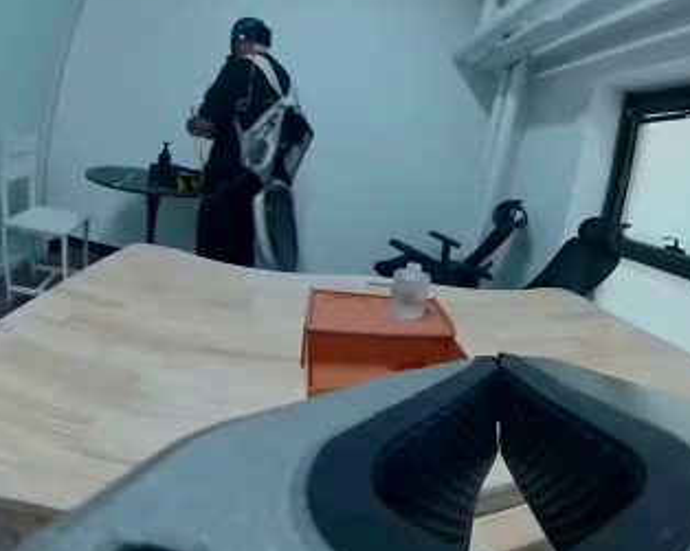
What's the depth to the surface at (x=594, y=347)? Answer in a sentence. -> The camera's distance to the surface at (x=594, y=347) comes out to 2.1 feet.
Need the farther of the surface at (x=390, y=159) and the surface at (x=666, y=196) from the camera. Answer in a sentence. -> Checking the surface at (x=390, y=159) against the surface at (x=666, y=196), the farther from the camera turns out to be the surface at (x=390, y=159).
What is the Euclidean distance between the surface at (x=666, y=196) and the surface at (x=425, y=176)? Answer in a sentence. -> As the crow flies, the surface at (x=666, y=196) to the surface at (x=425, y=176) is 5.4 feet.
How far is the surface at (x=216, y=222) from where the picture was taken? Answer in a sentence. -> Seen from the camera, the surface at (x=216, y=222) lies at a depth of 5.3 feet.
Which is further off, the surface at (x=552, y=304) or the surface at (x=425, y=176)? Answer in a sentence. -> Between the surface at (x=552, y=304) and the surface at (x=425, y=176), the more distant from the lens is the surface at (x=425, y=176).
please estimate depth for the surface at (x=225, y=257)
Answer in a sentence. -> Along the camera's viewing axis, the surface at (x=225, y=257) is 5.5 feet out.
